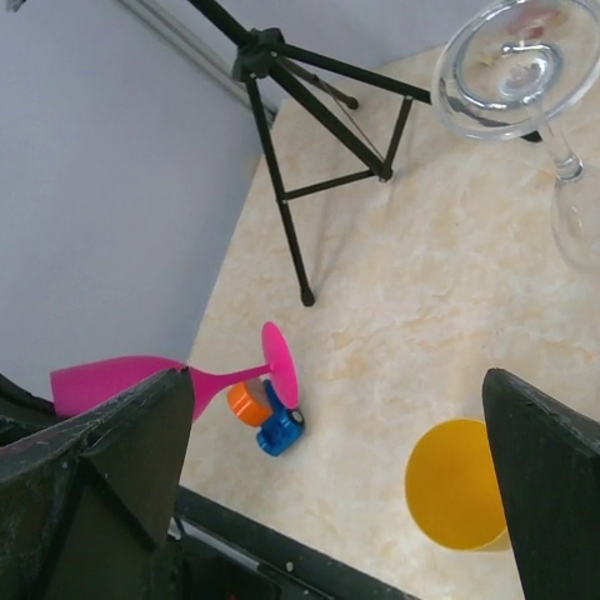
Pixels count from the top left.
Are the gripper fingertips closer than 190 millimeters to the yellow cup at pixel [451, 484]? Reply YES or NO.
NO.

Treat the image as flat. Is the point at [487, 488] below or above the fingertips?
Below.

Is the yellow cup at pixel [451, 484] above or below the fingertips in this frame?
Below.

